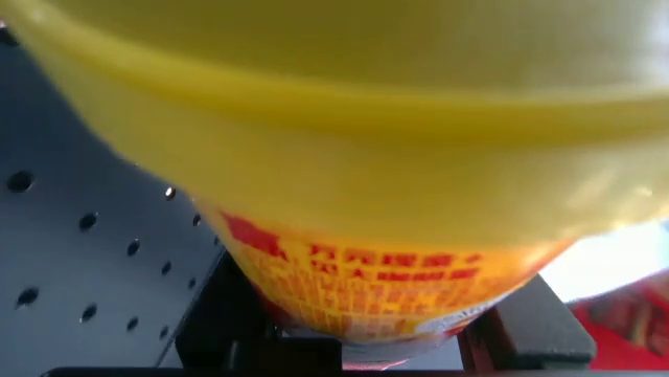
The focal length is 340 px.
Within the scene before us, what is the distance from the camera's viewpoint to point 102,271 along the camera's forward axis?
12.6 cm

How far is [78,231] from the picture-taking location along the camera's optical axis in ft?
0.367

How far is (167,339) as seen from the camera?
17.4 centimetres

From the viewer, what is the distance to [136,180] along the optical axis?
0.127m

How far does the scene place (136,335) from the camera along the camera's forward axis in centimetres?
15.2

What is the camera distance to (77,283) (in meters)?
0.118

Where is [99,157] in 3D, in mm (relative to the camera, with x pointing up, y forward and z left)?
(10, 110, 74)

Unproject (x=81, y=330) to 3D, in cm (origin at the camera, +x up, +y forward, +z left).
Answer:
(-5.1, 12.5, 9.1)

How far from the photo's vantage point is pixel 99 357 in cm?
13.6

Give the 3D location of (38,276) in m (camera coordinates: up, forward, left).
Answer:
(-0.026, 0.105, 0.089)

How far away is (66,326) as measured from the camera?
0.119m

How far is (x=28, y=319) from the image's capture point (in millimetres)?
106
